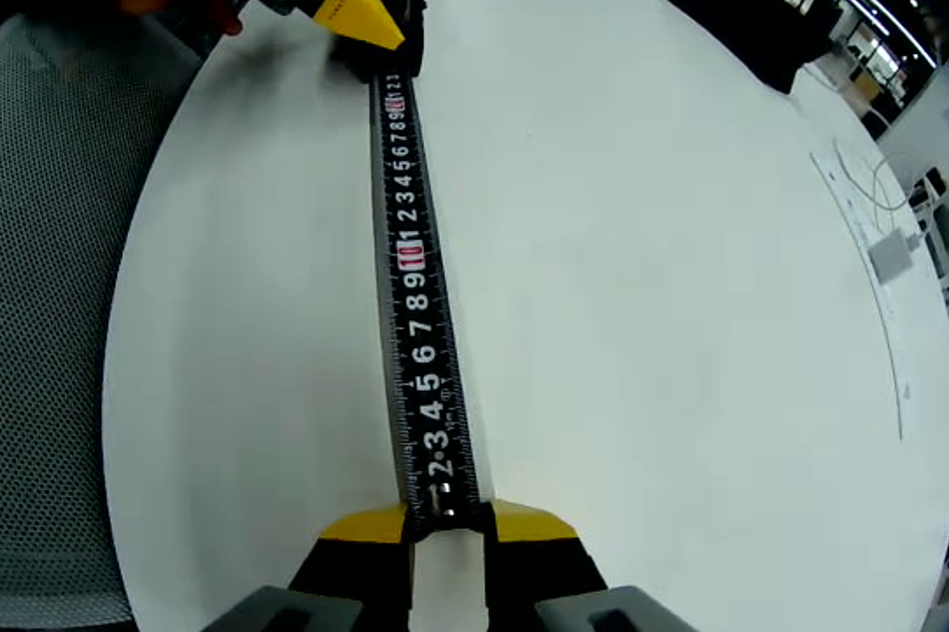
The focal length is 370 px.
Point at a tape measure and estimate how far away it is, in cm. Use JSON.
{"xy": [440, 487], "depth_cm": 11.4}
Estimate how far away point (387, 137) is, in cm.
16.2
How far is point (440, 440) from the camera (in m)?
0.12
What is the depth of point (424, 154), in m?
0.16
